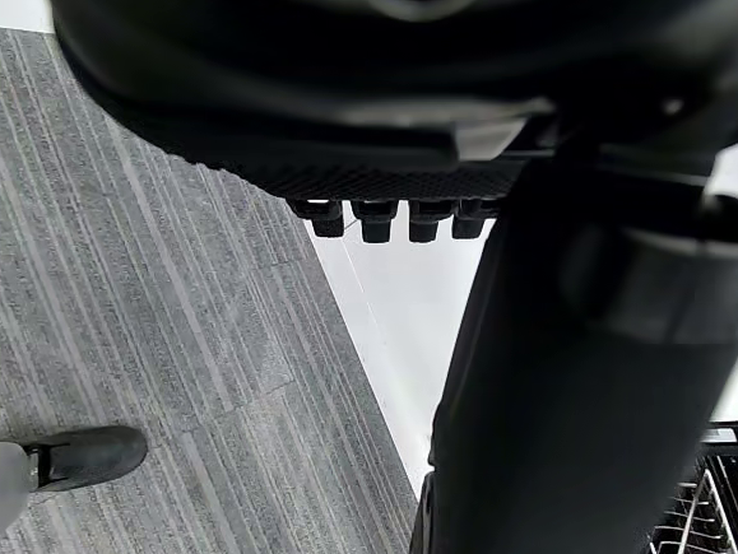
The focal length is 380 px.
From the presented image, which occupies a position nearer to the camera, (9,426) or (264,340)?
(9,426)

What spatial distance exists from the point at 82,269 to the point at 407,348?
528mm

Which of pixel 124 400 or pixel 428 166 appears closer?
pixel 428 166

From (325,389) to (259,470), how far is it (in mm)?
188

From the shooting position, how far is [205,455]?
1.940ft

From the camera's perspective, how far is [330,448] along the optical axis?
72.4 centimetres

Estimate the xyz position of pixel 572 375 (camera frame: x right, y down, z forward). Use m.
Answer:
(0.028, 0.013, 0.050)

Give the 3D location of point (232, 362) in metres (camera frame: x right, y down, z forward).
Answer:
(-0.236, 0.148, 0.659)

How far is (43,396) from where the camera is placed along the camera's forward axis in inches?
19.68

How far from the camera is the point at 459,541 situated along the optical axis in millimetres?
64

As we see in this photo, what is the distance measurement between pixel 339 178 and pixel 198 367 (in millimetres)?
636

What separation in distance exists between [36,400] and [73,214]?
0.872ft

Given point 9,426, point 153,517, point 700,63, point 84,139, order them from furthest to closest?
1. point 84,139
2. point 153,517
3. point 9,426
4. point 700,63

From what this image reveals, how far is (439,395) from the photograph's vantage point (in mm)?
689

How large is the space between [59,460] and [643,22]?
63.0 cm

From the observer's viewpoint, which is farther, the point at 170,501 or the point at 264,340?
the point at 264,340

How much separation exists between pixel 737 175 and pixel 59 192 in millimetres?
831

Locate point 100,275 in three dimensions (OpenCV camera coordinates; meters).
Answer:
(-0.395, -0.001, 0.578)

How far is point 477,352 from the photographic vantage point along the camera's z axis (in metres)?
0.059

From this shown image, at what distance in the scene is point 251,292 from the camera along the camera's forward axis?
721mm

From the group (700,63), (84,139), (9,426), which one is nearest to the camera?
(700,63)

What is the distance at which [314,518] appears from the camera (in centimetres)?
66.4

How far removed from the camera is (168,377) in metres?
0.591
